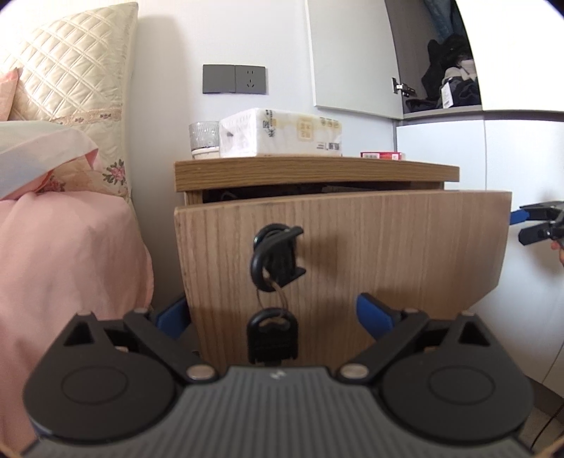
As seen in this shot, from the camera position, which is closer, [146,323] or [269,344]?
[146,323]

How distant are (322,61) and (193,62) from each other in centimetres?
36.0

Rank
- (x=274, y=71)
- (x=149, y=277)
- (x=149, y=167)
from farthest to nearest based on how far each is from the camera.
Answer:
(x=274, y=71) → (x=149, y=167) → (x=149, y=277)

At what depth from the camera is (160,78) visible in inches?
20.04

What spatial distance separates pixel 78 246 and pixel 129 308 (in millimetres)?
116

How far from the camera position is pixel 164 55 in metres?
0.494

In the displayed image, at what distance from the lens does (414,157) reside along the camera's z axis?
72.9cm

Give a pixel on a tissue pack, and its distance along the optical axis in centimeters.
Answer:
(282,132), 25.8 centimeters

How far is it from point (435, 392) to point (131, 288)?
0.335 metres

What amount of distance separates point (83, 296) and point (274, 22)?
0.788 m

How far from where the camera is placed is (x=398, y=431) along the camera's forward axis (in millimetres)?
37

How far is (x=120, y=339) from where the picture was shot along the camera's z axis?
0.078m

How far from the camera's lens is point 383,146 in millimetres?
784

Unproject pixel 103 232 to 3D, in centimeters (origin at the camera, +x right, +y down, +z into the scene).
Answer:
(-20.0, -0.2, 24.7)

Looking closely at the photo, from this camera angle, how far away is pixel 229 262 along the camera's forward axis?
0.398 feet

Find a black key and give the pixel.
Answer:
(277, 254)

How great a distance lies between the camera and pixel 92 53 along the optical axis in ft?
1.089

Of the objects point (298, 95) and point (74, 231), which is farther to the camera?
point (298, 95)

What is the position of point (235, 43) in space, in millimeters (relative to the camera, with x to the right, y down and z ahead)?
(-117, -509, 551)
